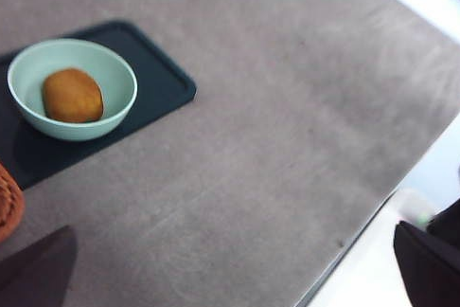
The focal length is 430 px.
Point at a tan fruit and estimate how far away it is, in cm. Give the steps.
Location: (72, 95)
Edge pixels: (43, 95), (101, 95)
Size in the image = 101 - 43 = 58 px
Actual size: about 5.7 cm
Depth = focal length * actual size / size in the image = 430 * 5.7 / 58 = 42.3 cm
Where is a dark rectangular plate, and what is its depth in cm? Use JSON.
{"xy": [153, 74], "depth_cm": 55.6}
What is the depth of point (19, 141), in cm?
43.8
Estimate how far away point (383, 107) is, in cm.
67.1
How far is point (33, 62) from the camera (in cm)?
45.3
